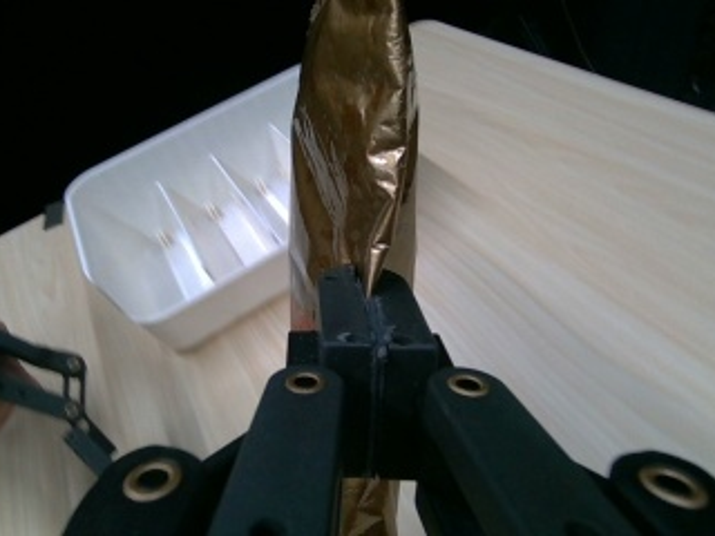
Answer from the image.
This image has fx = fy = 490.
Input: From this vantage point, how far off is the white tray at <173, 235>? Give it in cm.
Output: Roughly 42.2 cm.
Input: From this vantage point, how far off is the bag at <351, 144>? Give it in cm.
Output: Roughly 10.5 cm.
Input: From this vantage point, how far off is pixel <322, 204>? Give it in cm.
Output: Roughly 12.7 cm.
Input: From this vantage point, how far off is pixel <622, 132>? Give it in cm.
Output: Roughly 42.1 cm.
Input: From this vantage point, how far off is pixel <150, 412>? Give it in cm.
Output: Roughly 31.8 cm.
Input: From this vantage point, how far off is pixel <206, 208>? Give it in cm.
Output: Roughly 43.1 cm.
